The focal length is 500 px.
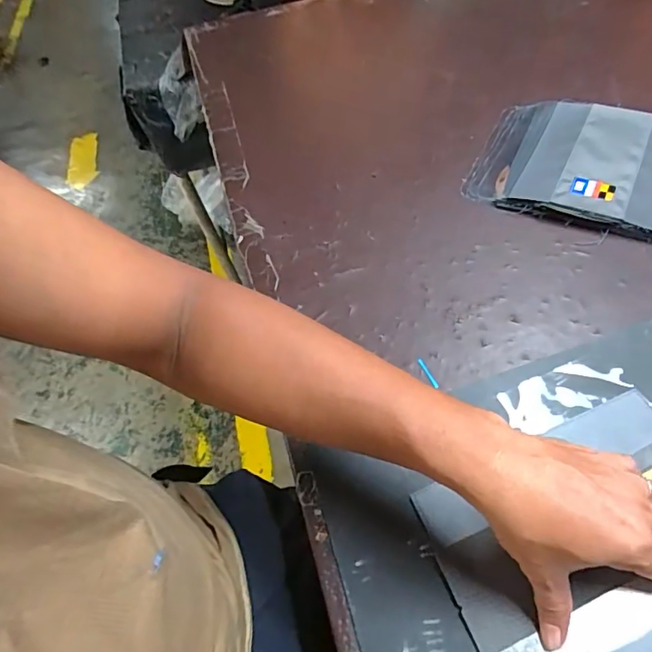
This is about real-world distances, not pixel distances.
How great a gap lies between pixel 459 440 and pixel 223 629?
216mm

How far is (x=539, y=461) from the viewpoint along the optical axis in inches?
10.89

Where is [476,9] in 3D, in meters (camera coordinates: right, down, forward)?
(0.318, -0.653, 1.003)

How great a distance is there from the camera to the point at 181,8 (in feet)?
4.611

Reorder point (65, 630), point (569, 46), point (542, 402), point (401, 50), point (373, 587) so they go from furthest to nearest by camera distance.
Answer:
point (401, 50)
point (569, 46)
point (542, 402)
point (373, 587)
point (65, 630)

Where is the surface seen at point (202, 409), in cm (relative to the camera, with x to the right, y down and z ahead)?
(-32.1, 23.1, 142.2)

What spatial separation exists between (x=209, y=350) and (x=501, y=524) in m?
0.217

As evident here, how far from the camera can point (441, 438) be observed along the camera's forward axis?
11.38 inches

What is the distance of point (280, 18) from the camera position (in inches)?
41.80

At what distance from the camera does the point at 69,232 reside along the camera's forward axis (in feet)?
0.991

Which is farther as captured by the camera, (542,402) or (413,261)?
(413,261)

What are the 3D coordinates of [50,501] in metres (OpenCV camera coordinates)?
(-0.128, 0.084, 0.257)

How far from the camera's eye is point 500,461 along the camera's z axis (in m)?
0.273

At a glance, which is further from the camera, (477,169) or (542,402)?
(477,169)

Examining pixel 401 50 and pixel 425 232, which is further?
pixel 401 50

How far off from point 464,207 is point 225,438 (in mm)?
993

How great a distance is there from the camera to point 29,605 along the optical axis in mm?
254

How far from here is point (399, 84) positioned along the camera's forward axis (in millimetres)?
1033

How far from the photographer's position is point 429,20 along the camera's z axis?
1015 millimetres

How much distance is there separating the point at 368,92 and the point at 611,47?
46.8 cm

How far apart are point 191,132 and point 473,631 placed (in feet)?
3.545

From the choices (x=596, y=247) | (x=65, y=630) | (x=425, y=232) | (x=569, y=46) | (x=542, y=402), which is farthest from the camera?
(x=569, y=46)

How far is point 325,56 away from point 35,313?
98.2cm
